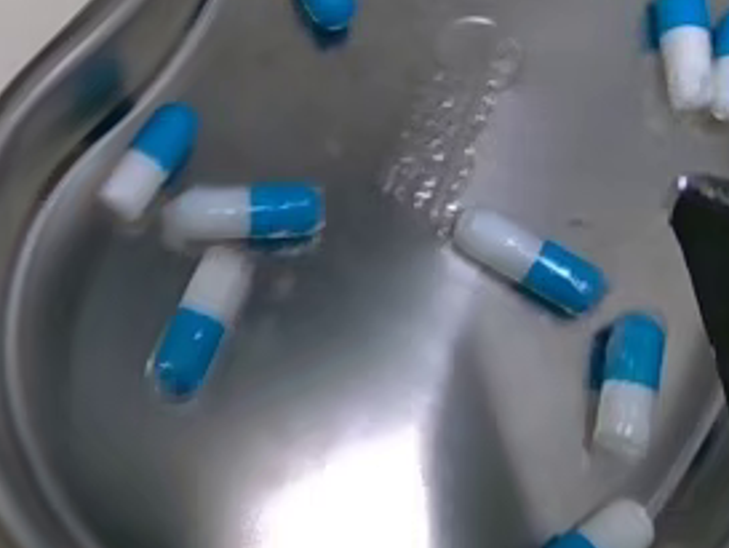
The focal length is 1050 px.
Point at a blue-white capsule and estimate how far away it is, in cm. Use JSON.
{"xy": [540, 268], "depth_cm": 15.4}
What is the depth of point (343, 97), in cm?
16.6
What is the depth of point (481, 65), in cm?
17.1
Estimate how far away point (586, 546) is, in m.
0.130
